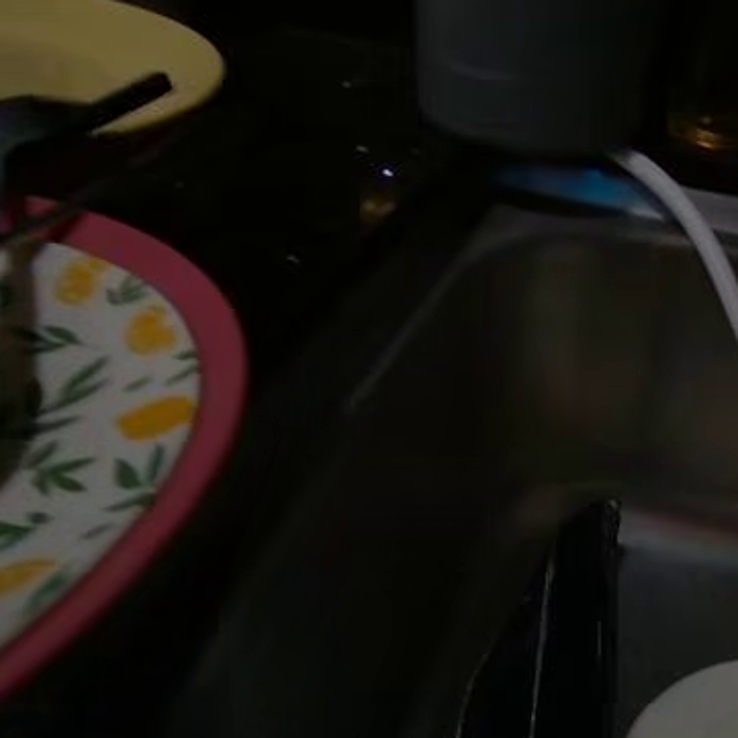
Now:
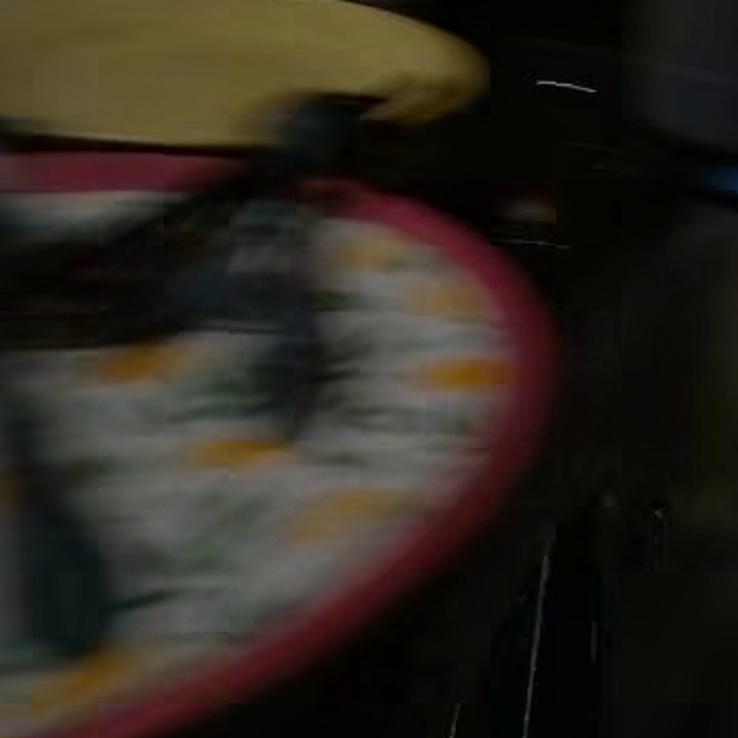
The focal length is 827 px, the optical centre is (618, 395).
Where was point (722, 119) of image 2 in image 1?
[513, 117]
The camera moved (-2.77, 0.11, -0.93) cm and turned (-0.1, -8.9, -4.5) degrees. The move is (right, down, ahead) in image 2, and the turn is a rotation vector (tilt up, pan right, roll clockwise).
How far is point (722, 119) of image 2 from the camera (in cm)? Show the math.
In image 1: (513, 117)
Lens distortion: small
Without the rotation = (513, 117) rotated by (0.1, 8.9, 4.5) degrees = (664, 115)
Disparity in x = 664 - 722 = -58 px
Pixels from centre = 664 - 618 = 46 px
Depth = (focal length * move right - pixels from centre * move ahead) / disparity = (827 * (-2.77) - 46 * (-0.93)) / (-58) = (-2290.79 - (-42.78)) / (-58) = -2248.01 / (-58) = 38.8 cm
